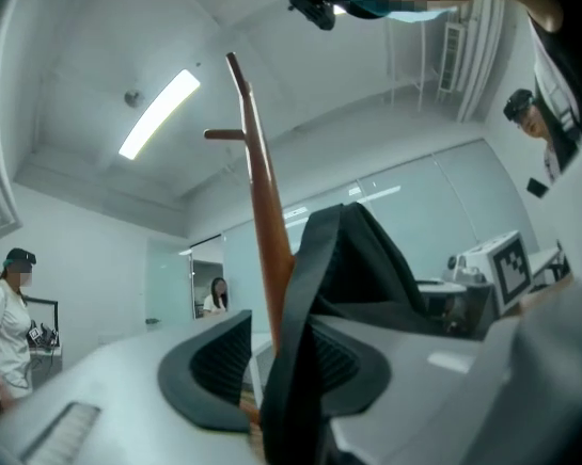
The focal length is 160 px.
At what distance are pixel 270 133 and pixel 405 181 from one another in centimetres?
202.6

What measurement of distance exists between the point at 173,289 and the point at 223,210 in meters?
1.672

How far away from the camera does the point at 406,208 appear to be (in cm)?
179.9

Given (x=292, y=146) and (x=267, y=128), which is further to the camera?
(x=292, y=146)

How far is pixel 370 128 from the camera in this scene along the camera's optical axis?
2.187 m

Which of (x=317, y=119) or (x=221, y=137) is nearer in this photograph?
(x=221, y=137)

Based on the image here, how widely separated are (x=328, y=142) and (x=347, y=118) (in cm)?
48.4

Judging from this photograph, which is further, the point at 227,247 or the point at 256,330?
the point at 227,247

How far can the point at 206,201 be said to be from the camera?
300.7 centimetres

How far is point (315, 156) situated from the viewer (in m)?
2.391

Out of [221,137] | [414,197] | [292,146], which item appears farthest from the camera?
[292,146]

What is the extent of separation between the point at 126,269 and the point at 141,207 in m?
1.058

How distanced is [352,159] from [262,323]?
8.686ft

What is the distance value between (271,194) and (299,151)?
2.661 m

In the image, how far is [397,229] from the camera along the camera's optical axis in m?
1.778

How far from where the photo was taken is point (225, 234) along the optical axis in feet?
8.622

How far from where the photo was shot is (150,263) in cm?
197.5

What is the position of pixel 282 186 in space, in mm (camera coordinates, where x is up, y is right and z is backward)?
(726, -126, -2463)

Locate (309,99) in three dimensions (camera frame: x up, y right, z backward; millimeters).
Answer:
(1776, 283, -1826)

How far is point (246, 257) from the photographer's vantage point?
7.835 ft

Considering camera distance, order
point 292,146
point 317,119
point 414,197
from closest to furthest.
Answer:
1. point 414,197
2. point 317,119
3. point 292,146

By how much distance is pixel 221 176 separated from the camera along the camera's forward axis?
297.3 centimetres

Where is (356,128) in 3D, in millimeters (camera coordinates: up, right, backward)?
(1641, 1059, -2262)
